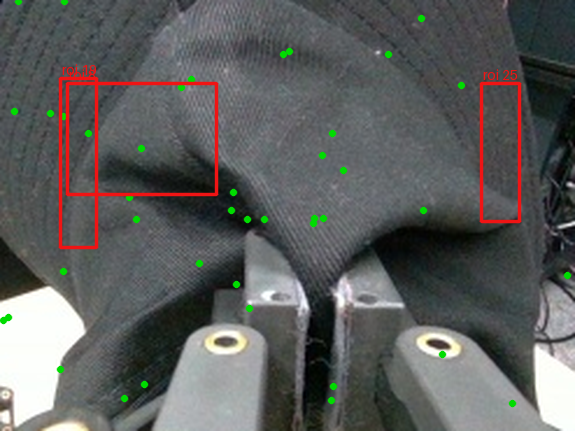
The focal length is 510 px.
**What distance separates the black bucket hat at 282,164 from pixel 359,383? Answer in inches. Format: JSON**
{"value_in": 1.5}

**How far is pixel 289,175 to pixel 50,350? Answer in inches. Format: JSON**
{"value_in": 19.3}

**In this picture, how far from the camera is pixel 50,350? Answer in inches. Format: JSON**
{"value_in": 19.3}

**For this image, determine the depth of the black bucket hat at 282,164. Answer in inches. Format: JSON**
{"value_in": 3.4}

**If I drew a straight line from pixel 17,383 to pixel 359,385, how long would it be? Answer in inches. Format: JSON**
{"value_in": 18.8}

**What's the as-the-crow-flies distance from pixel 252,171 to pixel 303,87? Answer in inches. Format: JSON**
{"value_in": 0.7}

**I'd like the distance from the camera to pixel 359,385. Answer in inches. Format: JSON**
{"value_in": 3.1}

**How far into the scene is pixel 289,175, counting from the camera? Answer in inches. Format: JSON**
{"value_in": 3.4}

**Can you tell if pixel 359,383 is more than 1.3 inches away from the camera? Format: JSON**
{"value": true}

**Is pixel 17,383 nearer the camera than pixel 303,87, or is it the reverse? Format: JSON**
{"value": "pixel 303,87"}

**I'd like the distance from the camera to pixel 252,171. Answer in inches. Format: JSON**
{"value_in": 3.3}

